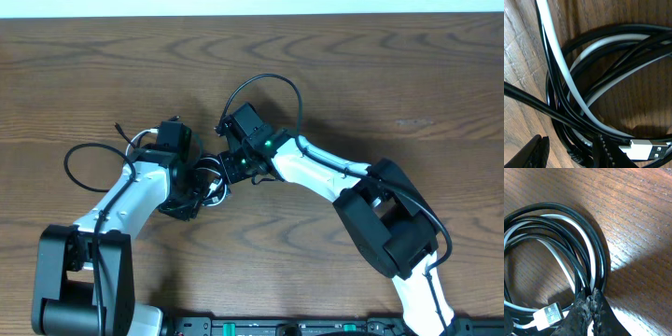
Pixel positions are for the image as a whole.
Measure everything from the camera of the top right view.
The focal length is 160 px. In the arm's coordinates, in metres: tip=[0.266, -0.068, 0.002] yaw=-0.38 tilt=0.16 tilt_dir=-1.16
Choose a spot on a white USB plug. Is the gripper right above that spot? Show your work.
White USB plug: pixel (643, 149)
Spot straight below the gripper: (568, 131)
Gap right in the image: about 0.052 m
Gap up in the image: about -0.014 m
Image right, in the arm's axes = (cos(yaw), sin(yaw)) = (cos(-0.38), sin(-0.38)) = (0.929, -0.371)
Image up, in the arm's axes = (-sin(yaw), cos(yaw)) = (0.371, 0.929)
Move = gap right * image right + gap up * image up = 0.052 * (0.929, -0.371) + (-0.014) * (0.371, 0.929) = (0.043, -0.032) m
New position = tip + move = (0.266, -0.068) + (0.043, -0.032) = (0.309, -0.100) m
Length of the move = sqrt(0.043^2 + (-0.032)^2) = 0.054 m
Lined up (within 0.02 m)? 0.054 >= 0.02, so no
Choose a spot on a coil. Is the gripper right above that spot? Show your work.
Coil: pixel (634, 54)
Spot straight below the gripper: (568, 131)
Gap right in the image: about 0.033 m
Gap up in the image: about 0.053 m
Image right, in the arm's axes = (cos(yaw), sin(yaw)) = (cos(-0.38), sin(-0.38)) = (0.929, -0.371)
Image up, in the arm's axes = (-sin(yaw), cos(yaw)) = (0.371, 0.929)
Move = gap right * image right + gap up * image up = 0.033 * (0.929, -0.371) + 0.053 * (0.371, 0.929) = (0.050, 0.037) m
New position = tip + move = (0.266, -0.068) + (0.050, 0.037) = (0.316, -0.031) m
Length of the move = sqrt(0.050^2 + 0.037^2) = 0.062 m
Lined up (within 0.02 m)? 0.062 >= 0.02, so no
